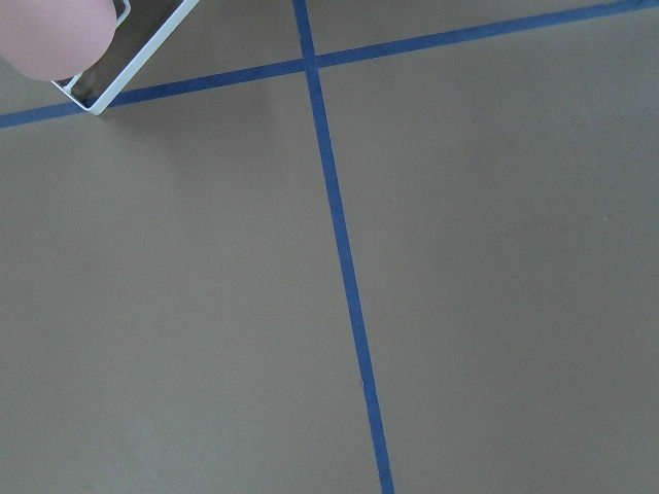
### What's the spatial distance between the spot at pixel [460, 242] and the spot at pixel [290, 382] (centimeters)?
About 17.1cm.

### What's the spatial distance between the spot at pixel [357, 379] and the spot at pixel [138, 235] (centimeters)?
About 20.3cm.

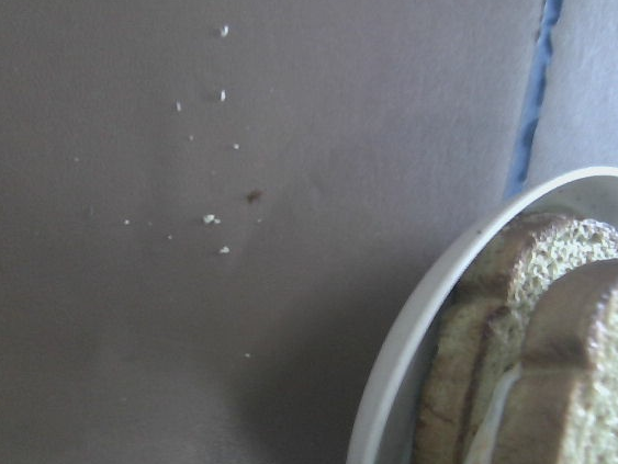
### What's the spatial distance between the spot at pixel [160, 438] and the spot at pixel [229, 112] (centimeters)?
About 10.8cm.

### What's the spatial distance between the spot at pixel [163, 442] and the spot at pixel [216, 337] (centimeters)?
About 3.8cm.

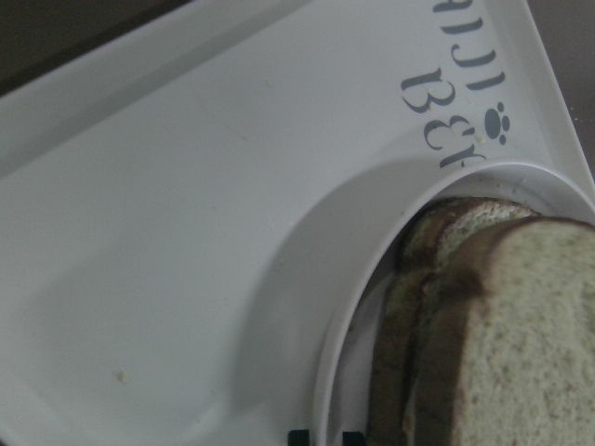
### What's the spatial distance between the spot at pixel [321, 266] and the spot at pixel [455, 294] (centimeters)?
About 5.0cm.

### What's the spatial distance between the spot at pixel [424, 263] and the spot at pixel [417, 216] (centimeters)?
About 2.0cm.

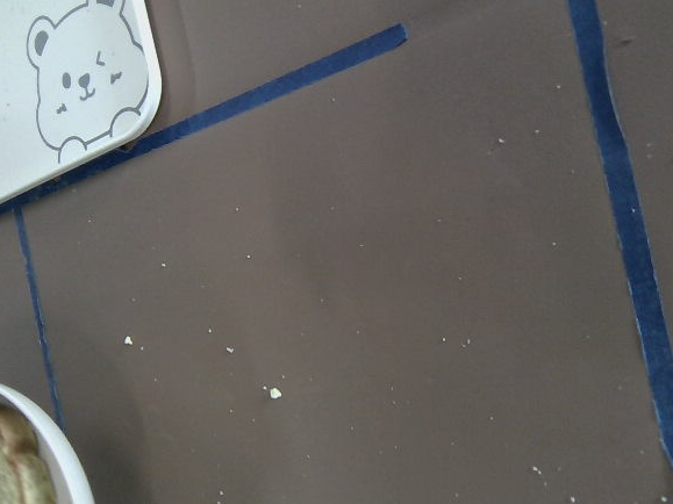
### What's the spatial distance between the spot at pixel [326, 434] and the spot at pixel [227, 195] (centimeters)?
About 14.3cm.

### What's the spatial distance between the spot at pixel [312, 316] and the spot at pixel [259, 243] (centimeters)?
About 5.1cm.

